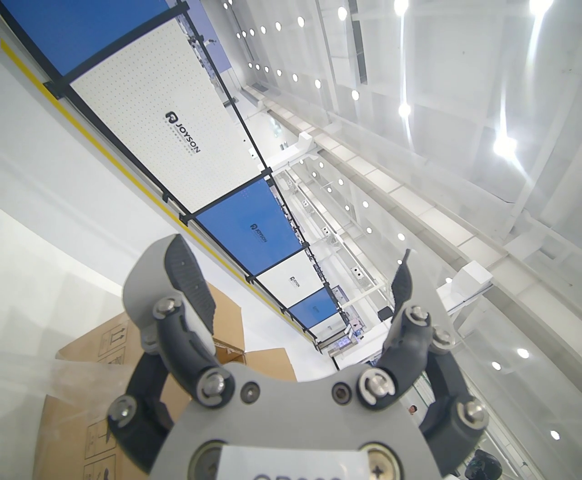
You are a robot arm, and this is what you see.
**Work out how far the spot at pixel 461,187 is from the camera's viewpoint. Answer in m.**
Approximately 5.139 metres.

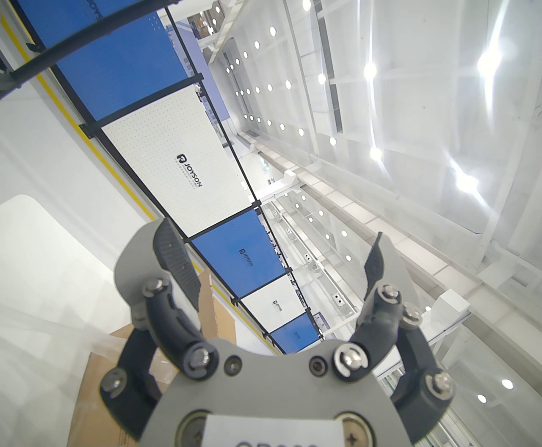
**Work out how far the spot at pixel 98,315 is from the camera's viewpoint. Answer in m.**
Approximately 0.403 metres.

